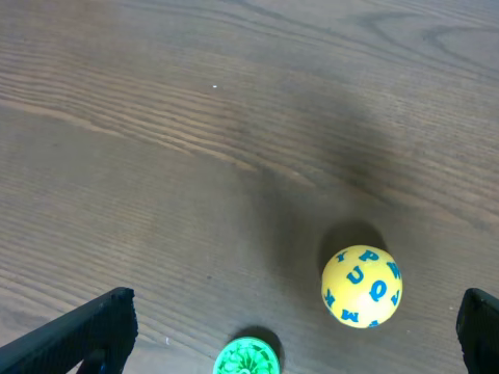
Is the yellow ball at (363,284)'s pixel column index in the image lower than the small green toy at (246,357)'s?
no
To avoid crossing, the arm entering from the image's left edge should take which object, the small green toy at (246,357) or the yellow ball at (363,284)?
the small green toy
